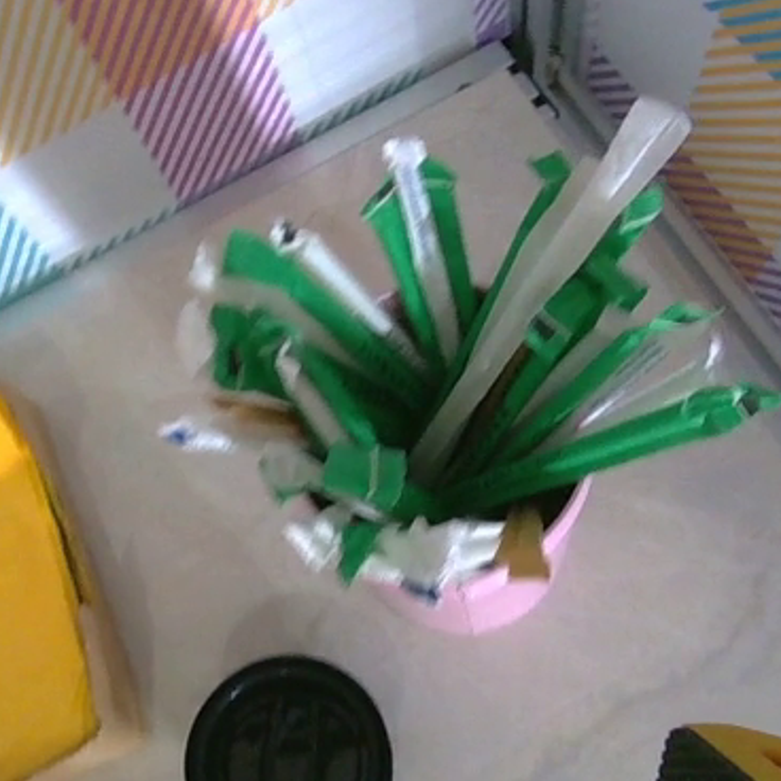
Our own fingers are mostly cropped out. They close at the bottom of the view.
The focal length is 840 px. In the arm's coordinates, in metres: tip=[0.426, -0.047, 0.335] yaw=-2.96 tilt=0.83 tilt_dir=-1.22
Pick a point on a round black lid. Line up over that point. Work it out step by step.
Round black lid: at (289, 745)
Going straight down, the gripper lands at: (448, 771)
Gap right in the image ~ -0.069 m
Gap up in the image ~ 0.012 m
Image right, in the arm's axes = (cos(yaw), sin(yaw)) = (cos(-2.96), sin(-2.96)) = (-0.984, -0.181)
Image up, in the arm's axes = (-sin(yaw), cos(yaw)) = (0.181, -0.984)
Move = gap right * image right + gap up * image up = -0.069 * (-0.984, -0.181) + 0.012 * (0.181, -0.984) = (0.070, 0.001) m
New position = tip + move = (0.426, -0.047) + (0.070, 0.001) = (0.496, -0.046) m
Length of the move = sqrt(0.070**2 + 0.001**2) = 0.070 m
Lined up to begin with (within 0.02 m)? 0.070 >= 0.02, so no
